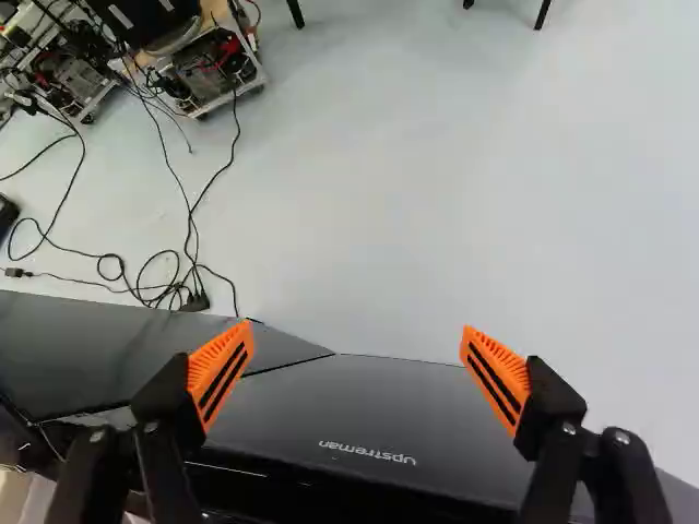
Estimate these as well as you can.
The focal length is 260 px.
> What's the straight distance from the spot at pixel (261, 138) over to the spot at pixel (58, 293) in cm?
134.4 cm
> Taking depth into account, what's the distance between the spot at pixel (186, 366) and the spot at pixel (140, 74) in cm?
151.1 cm
> How far from the camera would you say the spot at pixel (215, 248) is in cm?
118.3 cm
> When you look at this picture and think about how far things are from the camera, which would you say is nearer, the spot at pixel (140, 74) or the spot at pixel (108, 199)?
the spot at pixel (140, 74)
> The spot at pixel (261, 138) or the spot at pixel (186, 366): which one is nearer the camera?
the spot at pixel (186, 366)
